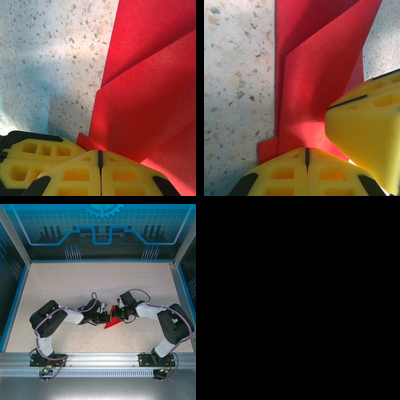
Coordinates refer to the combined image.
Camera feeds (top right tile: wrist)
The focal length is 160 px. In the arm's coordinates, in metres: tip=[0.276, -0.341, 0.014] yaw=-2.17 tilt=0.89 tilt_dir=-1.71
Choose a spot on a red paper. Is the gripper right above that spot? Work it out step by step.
Red paper: at (318, 73)
Going straight down, the gripper lands at: (307, 156)
Offset right in the picture ≈ 0.008 m
Offset up in the picture ≈ 0.048 m
Picture right, in the arm's axes = (cos(yaw), sin(yaw)) = (cos(-2.17), sin(-2.17)) = (-0.564, -0.826)
Picture up, in the arm's axes = (-sin(yaw), cos(yaw)) = (0.826, -0.564)
Move = offset right · picture right + offset up · picture up = 0.008 · (-0.564, -0.826) + 0.048 · (0.826, -0.564) = (0.035, -0.034) m
Goal = tip + move = (0.276, -0.341) + (0.035, -0.034) = (0.311, -0.375) m
Distance to move = √(0.035² + (-0.034)²) = 0.049 m
Lined up (within 0.02 m)? 0.049 ≥ 0.02, so no
